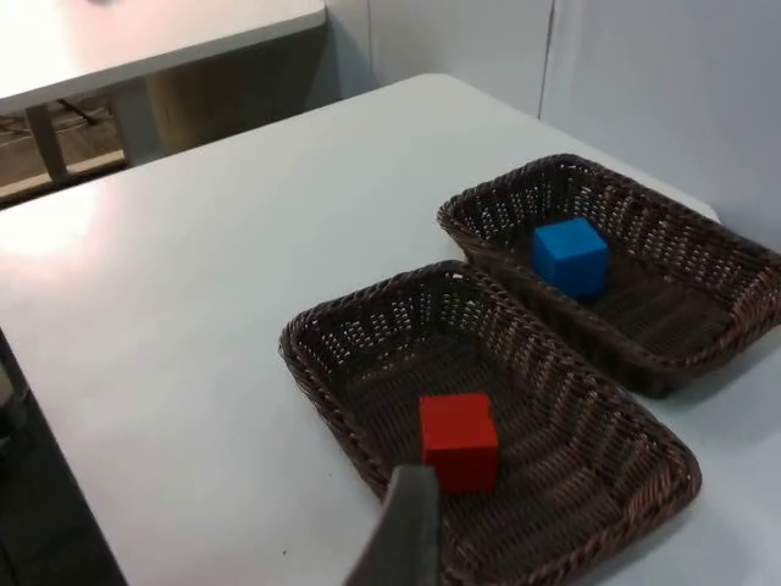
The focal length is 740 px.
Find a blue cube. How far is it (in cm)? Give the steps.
Position in the image: (570, 256)
Edges: (532, 258), (608, 258)
Size in the image = 608 - 532 = 76 px
Real size: about 6.7 cm
Distance = focal length * real size / size in the image = 740 * 6.7 / 76 = 65.2 cm
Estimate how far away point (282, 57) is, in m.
1.467
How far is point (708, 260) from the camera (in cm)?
67.8
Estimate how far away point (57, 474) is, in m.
1.470
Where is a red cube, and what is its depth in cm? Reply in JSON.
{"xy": [460, 441], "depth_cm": 50.3}
